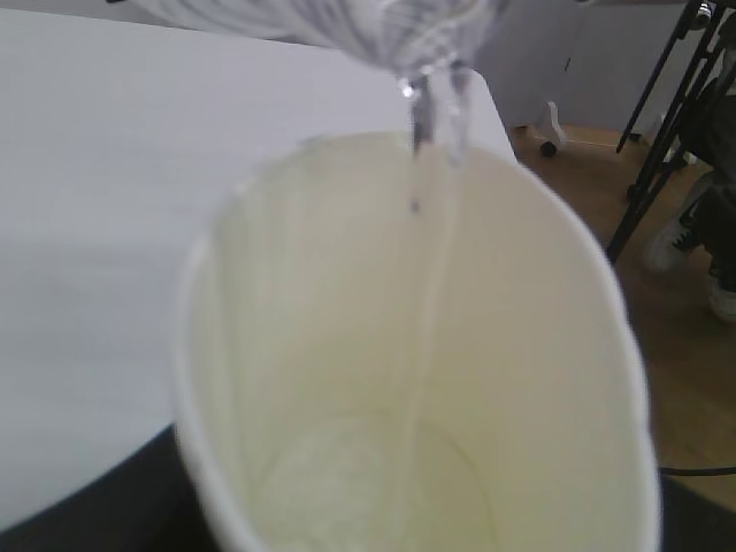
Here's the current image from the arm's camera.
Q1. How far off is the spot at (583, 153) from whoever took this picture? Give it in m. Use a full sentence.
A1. From the viewpoint of this photo, the spot at (583, 153) is 1.90m away.

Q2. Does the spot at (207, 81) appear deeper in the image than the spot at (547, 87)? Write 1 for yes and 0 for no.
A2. 0

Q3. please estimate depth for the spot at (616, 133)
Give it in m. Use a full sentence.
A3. From where the picture was taken, the spot at (616, 133) is about 1.97m away.

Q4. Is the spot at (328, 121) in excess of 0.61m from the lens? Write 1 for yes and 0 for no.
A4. 0

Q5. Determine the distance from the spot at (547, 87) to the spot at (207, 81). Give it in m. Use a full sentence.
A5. The spot at (547, 87) and the spot at (207, 81) sit about 1.64m from each other.

